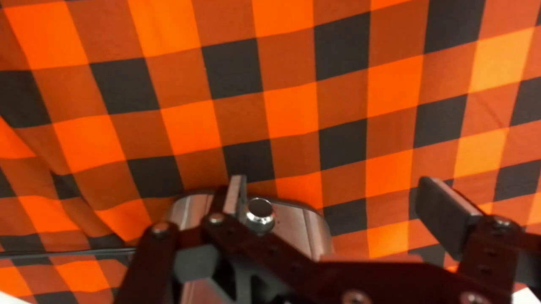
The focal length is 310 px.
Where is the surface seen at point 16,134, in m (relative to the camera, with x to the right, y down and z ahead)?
(-0.192, -0.014, 0.234)

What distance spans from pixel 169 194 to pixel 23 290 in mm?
201

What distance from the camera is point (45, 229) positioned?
0.912 feet

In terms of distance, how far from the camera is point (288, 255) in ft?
0.296

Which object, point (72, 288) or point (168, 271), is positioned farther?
point (72, 288)

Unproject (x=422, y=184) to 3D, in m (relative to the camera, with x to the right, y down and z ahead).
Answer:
(0.076, 0.016, 0.157)

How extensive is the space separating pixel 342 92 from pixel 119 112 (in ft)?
0.544

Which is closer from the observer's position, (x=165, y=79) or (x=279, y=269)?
(x=279, y=269)

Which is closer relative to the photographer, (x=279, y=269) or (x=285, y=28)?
(x=279, y=269)

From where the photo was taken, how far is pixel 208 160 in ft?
0.825

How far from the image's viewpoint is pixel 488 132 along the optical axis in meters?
0.255

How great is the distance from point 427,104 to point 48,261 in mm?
367

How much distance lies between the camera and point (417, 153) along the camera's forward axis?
0.260 m

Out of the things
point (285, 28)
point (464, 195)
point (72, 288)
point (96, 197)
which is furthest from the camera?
point (72, 288)

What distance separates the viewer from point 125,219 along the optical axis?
0.269m

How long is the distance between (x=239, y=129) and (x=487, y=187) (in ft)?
0.757

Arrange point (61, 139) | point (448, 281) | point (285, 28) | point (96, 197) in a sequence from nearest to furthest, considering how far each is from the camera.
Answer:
1. point (448, 281)
2. point (285, 28)
3. point (61, 139)
4. point (96, 197)

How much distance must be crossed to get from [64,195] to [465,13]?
33.5 centimetres

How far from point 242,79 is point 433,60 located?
0.138 m

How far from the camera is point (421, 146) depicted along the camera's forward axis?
0.257 m

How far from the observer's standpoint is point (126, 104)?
227 mm

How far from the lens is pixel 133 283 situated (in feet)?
0.280

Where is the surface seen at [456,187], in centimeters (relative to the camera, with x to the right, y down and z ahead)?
(16.6, 3.1, 28.0)
